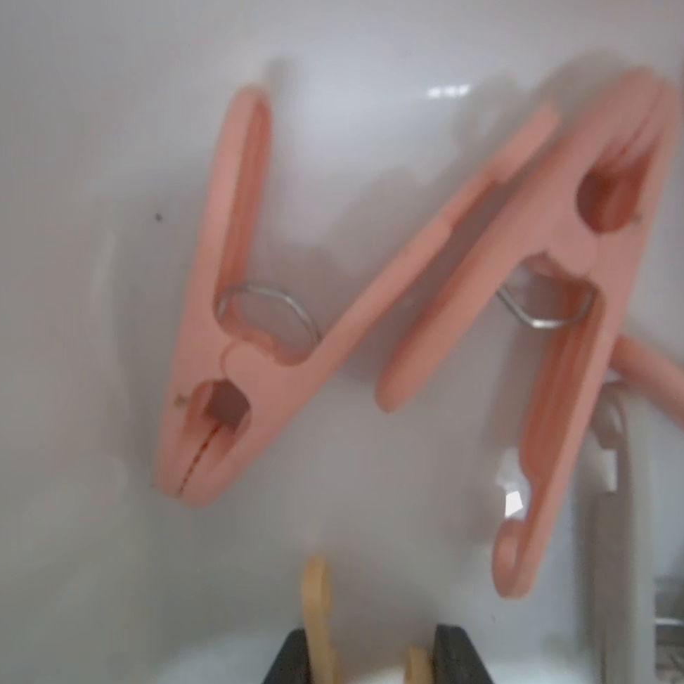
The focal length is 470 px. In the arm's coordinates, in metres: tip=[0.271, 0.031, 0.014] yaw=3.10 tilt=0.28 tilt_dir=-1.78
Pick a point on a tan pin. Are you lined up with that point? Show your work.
Tan pin: at (324, 670)
Going straight down, the gripper lands at: (376, 648)
Gap right in the picture ≈ -0.009 m
Gap up in the picture ≈ 0.003 m
Picture right, in the arm's axes = (cos(yaw), sin(yaw)) = (cos(3.10), sin(3.10)) = (-0.999, 0.042)
Picture up, in the arm's axes = (-sin(yaw), cos(yaw)) = (-0.042, -0.999)
Move = gap right × picture right + gap up × picture up = -0.009 × (-0.999, 0.042) + 0.003 × (-0.042, -0.999) = (0.009, -0.003) m
Target = tip + move = (0.271, 0.031) + (0.009, -0.003) = (0.280, 0.028) m
Length of the move = √(0.009² + (-0.003)²) = 0.009 m
Lined up (within 0.02 m)? 0.009 < 0.02, so yes
